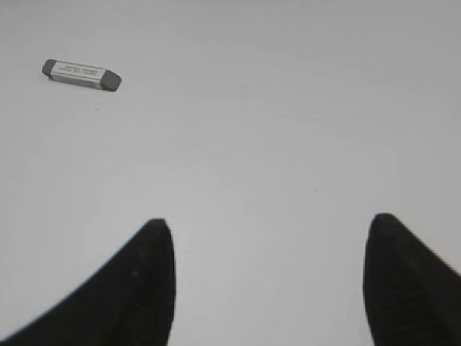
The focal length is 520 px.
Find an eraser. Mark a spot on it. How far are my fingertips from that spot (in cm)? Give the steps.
Where the fingertips would meet: at (271, 258), depth ≈ 12.1 cm
Eraser: at (78, 74), depth ≈ 44.1 cm
Forward = object depth - fingertip depth = 44.1 - 12.1 = 32.0 cm
Right of the fingertips ≈ -16.6 cm
Down from the fingertips ≈ -8.9 cm
Distance = √(forward² + right² + down²) = √(32.0² + (-16.6)² + (-8.9)²) = 37.1 cm
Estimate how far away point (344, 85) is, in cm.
43.5
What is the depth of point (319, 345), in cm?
33.1
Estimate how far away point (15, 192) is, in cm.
39.6
